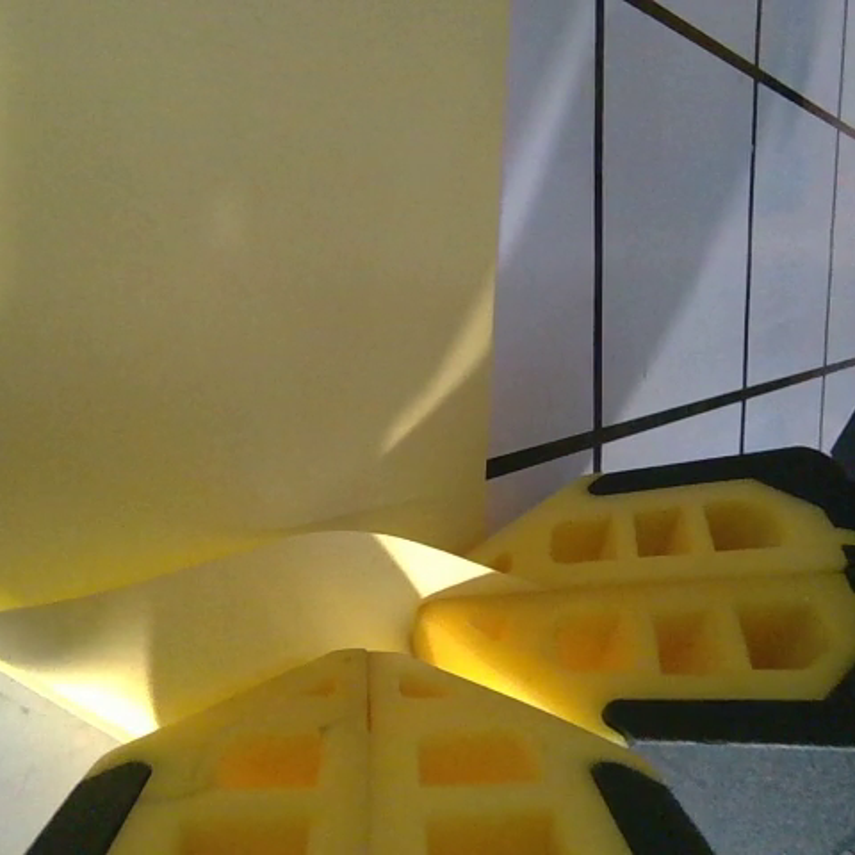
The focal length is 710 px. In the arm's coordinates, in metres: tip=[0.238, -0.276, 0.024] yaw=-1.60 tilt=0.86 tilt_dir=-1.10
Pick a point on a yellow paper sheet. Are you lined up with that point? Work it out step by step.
Yellow paper sheet: pixel (141, 266)
Going straight down, the gripper lands at: (284, 654)
Error right in the image ≈ -0.023 m
Error up in the image ≈ 0.054 m
Image right, in the arm's axes = (cos(yaw), sin(yaw)) = (cos(-1.60), sin(-1.60)) = (-0.029, -1.000)
Image up, in the arm's axes = (-sin(yaw), cos(yaw)) = (1.000, -0.029)
Move = error right × image right + error up × image up = -0.023 × (-0.029, -1.000) + 0.054 × (1.000, -0.029) = (0.055, 0.021) m
Target = tip + move = (0.238, -0.276) + (0.055, 0.021) = (0.293, -0.255) m
Length of the move = √(0.055² + 0.021²) = 0.059 m
Lined up (within 0.02 m)? 0.059 ≥ 0.02, so no
